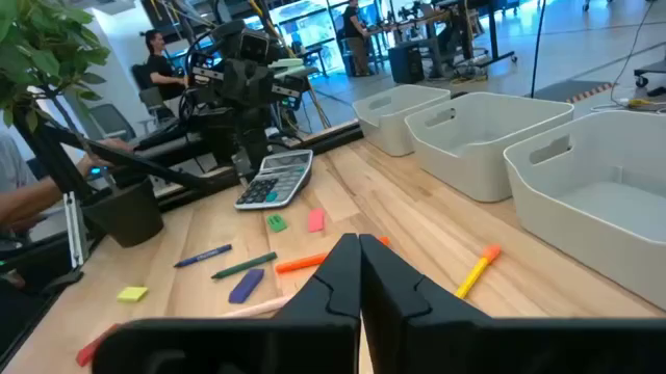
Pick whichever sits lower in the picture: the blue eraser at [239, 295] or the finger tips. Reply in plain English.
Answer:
The blue eraser at [239, 295] is lower in the picture.
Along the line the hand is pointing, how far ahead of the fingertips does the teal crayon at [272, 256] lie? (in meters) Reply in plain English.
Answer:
The approach depth from the fingertips to the teal crayon at [272, 256] is about 0.282 m.
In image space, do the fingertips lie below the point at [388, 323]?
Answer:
No.
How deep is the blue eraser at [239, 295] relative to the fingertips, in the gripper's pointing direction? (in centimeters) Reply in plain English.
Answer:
The approach-axis offset between the TCP and the blue eraser at [239, 295] is 22.0 cm.
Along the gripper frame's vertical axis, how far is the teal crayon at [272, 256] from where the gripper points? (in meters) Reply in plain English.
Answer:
The gripper's vertical error to the teal crayon at [272, 256], expressed in its own frame, is 0.178 m down.
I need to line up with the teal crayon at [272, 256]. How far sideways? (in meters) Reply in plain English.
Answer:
For the fingers to line up with the teal crayon at [272, 256], the hand should shift 0.087 m left.
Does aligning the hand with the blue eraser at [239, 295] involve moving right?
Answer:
No.
